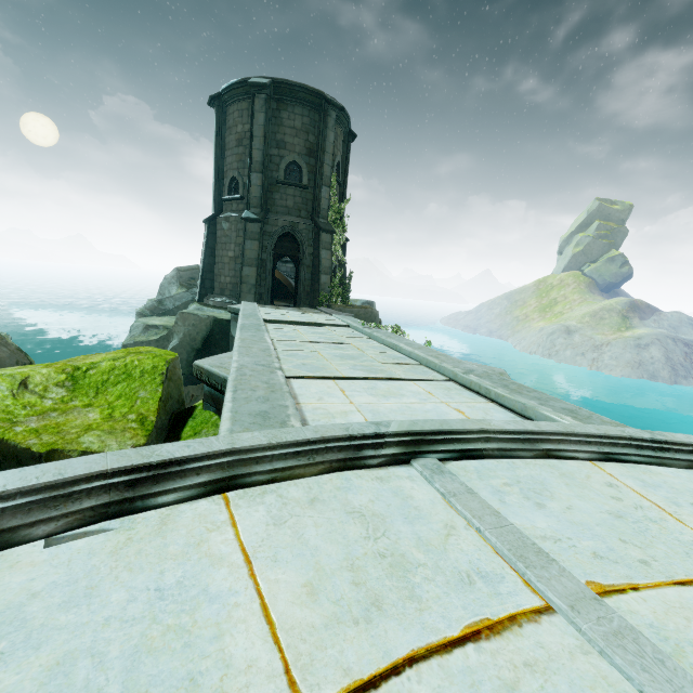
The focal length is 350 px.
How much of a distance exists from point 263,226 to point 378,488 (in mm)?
15856

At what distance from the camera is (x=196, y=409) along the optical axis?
4.98m

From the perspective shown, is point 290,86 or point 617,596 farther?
point 290,86

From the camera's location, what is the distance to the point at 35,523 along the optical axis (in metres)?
1.69

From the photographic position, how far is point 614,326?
41250 mm

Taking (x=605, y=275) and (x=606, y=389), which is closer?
(x=606, y=389)

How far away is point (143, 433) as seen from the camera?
404 cm

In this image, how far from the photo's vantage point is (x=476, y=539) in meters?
1.96

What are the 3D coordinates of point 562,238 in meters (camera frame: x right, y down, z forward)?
(40.68, -20.29, 65.25)

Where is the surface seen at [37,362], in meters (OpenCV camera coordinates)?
(-43.35, 2.20, 48.59)

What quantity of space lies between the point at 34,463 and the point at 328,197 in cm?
1629

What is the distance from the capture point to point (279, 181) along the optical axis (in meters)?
16.0

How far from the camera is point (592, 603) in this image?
5.14 ft

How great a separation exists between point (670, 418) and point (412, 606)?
39569mm

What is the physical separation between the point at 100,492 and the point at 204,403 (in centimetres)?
304

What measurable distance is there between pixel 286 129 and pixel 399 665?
18.5 metres

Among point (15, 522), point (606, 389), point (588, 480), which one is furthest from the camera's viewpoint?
point (606, 389)

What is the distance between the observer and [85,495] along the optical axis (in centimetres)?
187

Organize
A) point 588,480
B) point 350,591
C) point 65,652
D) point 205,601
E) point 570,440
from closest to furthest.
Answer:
point 65,652 → point 205,601 → point 350,591 → point 588,480 → point 570,440

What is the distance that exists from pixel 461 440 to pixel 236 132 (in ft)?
59.8

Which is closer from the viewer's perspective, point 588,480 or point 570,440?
point 588,480

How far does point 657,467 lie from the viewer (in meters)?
3.12

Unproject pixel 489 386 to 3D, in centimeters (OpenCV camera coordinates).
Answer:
(203, 56, 491)
